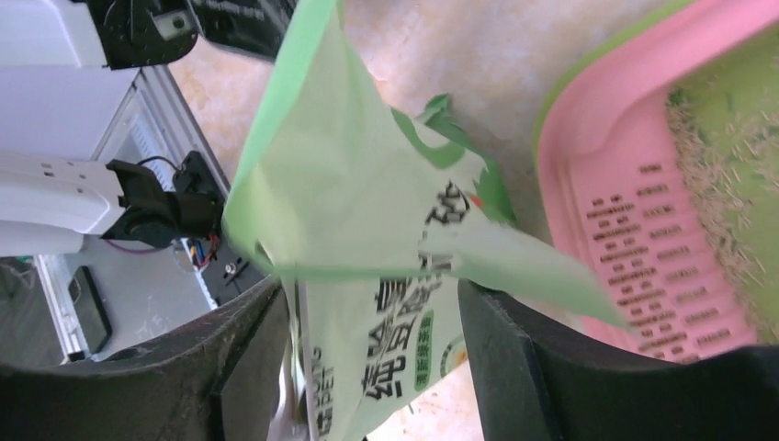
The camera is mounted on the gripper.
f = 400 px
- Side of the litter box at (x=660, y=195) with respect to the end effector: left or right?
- Right
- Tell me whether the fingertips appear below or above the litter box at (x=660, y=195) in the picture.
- Below
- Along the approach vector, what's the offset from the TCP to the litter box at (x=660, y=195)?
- 0.074 m
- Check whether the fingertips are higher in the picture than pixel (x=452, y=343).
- Yes
